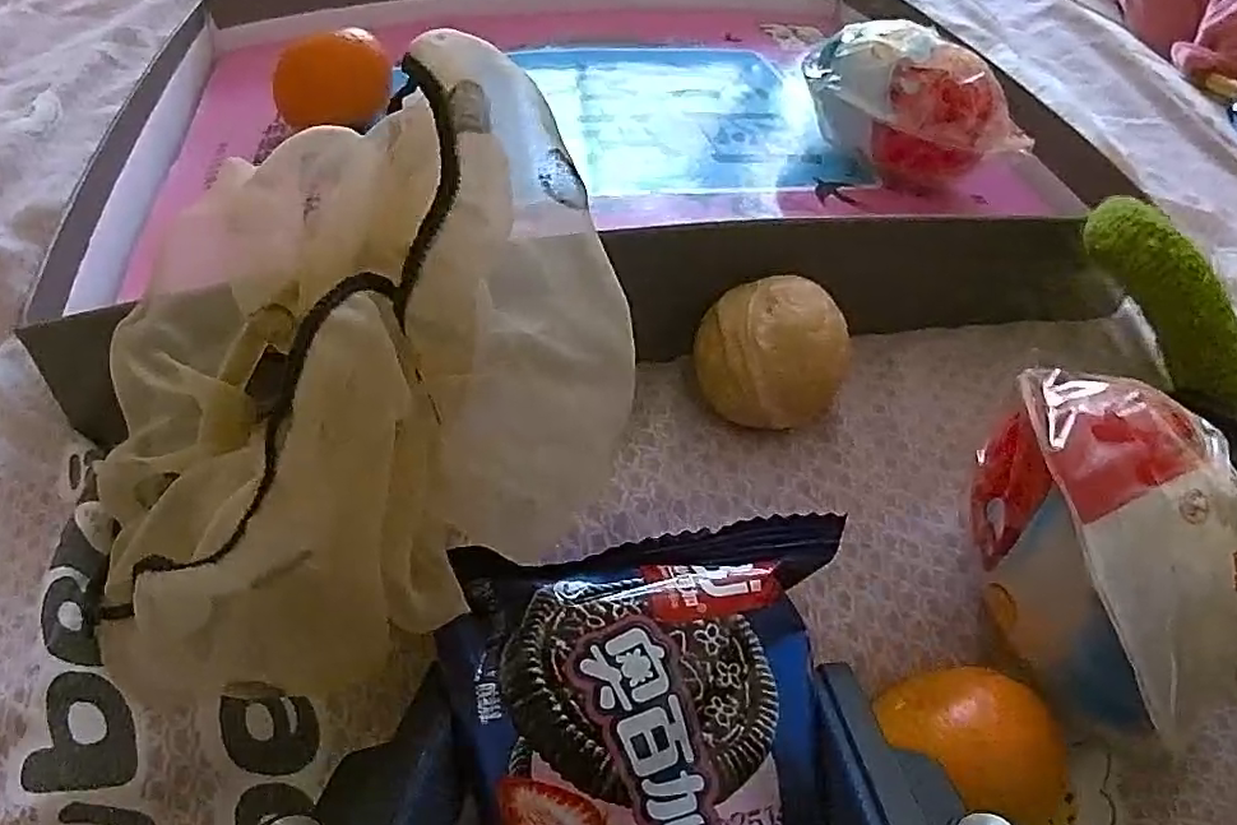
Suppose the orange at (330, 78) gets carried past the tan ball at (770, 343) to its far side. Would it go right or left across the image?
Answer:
Right.
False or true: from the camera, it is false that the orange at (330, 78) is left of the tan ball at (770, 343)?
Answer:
False.
